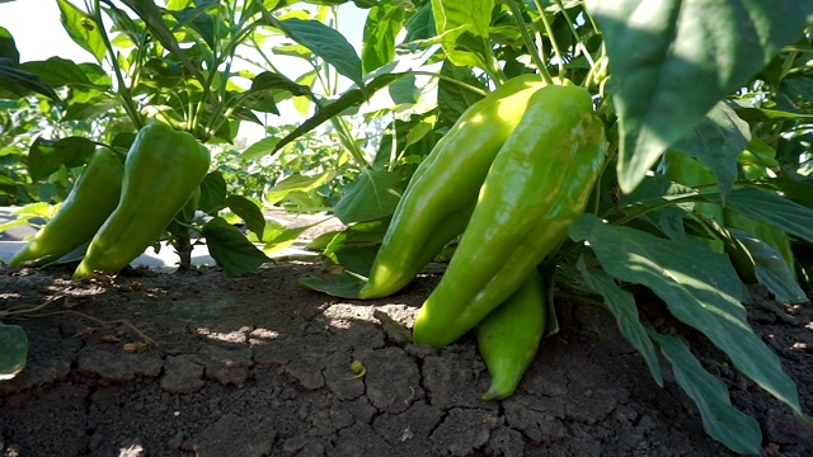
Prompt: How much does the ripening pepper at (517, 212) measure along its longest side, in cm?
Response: 14.2 cm

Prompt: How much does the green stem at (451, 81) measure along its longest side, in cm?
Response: 4.5 cm

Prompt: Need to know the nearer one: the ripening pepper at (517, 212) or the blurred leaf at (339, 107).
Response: the ripening pepper

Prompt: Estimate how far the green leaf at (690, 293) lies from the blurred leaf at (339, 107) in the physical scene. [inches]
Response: 8.7 in

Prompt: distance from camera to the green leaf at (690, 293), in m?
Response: 0.381 m

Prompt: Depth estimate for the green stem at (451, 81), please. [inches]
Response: 21.1 in

